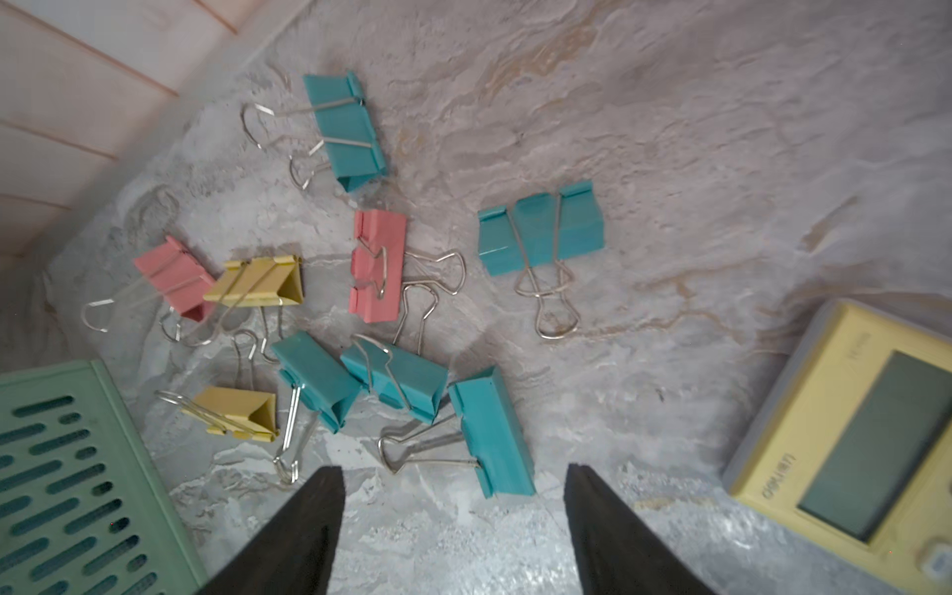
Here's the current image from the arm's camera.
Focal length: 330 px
Given the gripper's current pointing direction, how far ahead of the fingertips is the teal clip at (x=492, y=432)?
[A] 20 millimetres
[B] 47 millimetres
[C] 30 millimetres
[D] 13 millimetres
=> [B] 47 millimetres
How far forward of the tool tip is the mint-green file holder at (x=68, y=464), along the tool axis?
[A] 106 millimetres
[B] 222 millimetres
[C] 73 millimetres
[D] 153 millimetres
=> [C] 73 millimetres
How far apart are the fingertips and the yellow calculator at (x=849, y=442)?
[A] 85 millimetres
[B] 53 millimetres
[C] 139 millimetres
=> [C] 139 millimetres
What lateral offset separates the teal clip at (x=492, y=432) from the gripper's fingertips (millimeters)? No need to be exact.
=> Right 15 millimetres
